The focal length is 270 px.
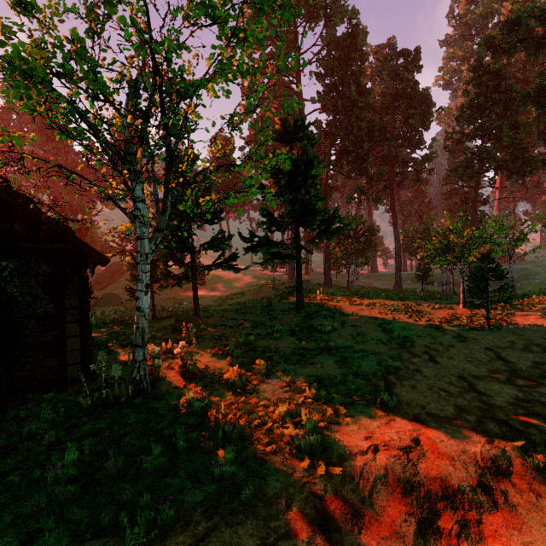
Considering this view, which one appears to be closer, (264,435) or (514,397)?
(264,435)

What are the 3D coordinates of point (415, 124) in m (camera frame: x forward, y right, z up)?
(33.12, 17.24, 17.96)

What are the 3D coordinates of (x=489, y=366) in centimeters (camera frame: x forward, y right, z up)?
(831, 659, -284)

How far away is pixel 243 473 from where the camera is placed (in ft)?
13.8

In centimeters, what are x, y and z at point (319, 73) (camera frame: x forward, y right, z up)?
(3297, 561, 2406)

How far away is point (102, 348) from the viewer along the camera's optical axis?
10.6m

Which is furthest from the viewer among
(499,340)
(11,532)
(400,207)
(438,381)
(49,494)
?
(400,207)

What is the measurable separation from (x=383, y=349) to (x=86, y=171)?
2532 inches

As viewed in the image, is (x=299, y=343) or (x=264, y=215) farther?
(x=264, y=215)

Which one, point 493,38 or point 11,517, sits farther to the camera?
point 493,38

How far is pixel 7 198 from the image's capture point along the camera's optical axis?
259 inches

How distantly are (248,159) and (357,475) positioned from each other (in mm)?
8078

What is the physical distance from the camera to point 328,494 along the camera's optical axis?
3.94m

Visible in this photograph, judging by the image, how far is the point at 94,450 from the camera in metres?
4.70

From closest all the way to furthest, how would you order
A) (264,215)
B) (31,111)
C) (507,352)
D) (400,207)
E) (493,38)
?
1. (31,111)
2. (507,352)
3. (264,215)
4. (493,38)
5. (400,207)

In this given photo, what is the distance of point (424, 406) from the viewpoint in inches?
242

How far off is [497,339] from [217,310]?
1719 cm

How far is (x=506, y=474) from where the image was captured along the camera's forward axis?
170 inches

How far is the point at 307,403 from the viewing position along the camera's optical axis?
20.3ft

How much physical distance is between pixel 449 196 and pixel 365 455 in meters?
58.6

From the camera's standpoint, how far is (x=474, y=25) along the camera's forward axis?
53969mm

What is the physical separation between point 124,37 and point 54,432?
257 inches

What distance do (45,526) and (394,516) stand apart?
14.9 feet
